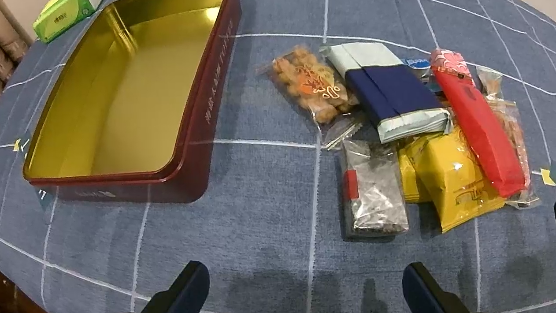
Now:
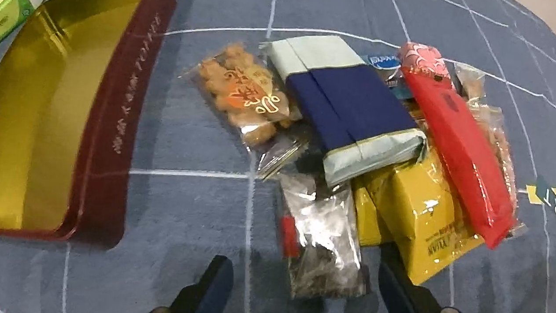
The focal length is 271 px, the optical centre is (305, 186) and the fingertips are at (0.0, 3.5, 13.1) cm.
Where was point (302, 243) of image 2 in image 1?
[361, 189]
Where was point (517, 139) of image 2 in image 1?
[532, 130]
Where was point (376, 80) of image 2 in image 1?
[412, 76]
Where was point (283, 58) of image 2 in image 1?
[341, 58]
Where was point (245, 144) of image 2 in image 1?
[313, 123]
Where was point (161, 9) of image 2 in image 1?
[233, 15]
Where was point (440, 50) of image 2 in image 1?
[463, 55]
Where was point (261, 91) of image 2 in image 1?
[326, 82]
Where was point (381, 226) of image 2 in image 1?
[419, 184]
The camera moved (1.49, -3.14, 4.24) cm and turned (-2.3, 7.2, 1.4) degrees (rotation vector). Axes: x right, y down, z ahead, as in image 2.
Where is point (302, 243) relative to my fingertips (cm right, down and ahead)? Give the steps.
Same point in image 1: (361, 189)
Lens distortion: small
With the camera's turn undone = (361, 189) rotated by (2.3, -7.2, -1.4) degrees = (326, 177)
Disparity in y = 177 - 243 = -66 px
Pixels from centre = 177 - 186 = -9 px
Depth = (focal length * move down - pixels from centre * move ahead) / disparity = (271 * (-3.14) - (-9) * 4.24) / (-66) = (-850.94 - (-38.16)) / (-66) = -812.78 / (-66) = 12.3 cm
Right of the camera = (x - centre x) * depth / focal length = (302 - 305) * 12.3 / 271 = -0.1 cm
Down from the camera = (y - centre y) * depth / focal length = (243 - 186) * 12.3 / 271 = 2.6 cm
From the fingertips = (right, down, depth) - fingertips = (-0.1, 2.6, 12.3) - (0.0, 3.5, 13.1) = (-0.1, -0.9, -0.8) cm
If I closed now, would that point be between the fingertips? maybe
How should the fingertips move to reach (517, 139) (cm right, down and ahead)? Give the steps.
Same point in image 1: (532, 130)
Lens distortion: too large to triangulate
Depth by eye ~ 19.7 cm
Right of the camera ~ 20.4 cm
Down from the camera ~ -4.6 cm
From the fingertips = (right, down, depth) - fingertips = (20.4, -4.6, 19.7) - (0.0, 3.5, 13.1) = (20.4, -8.1, 6.6) cm
If I closed now, would that point be between the fingertips? no
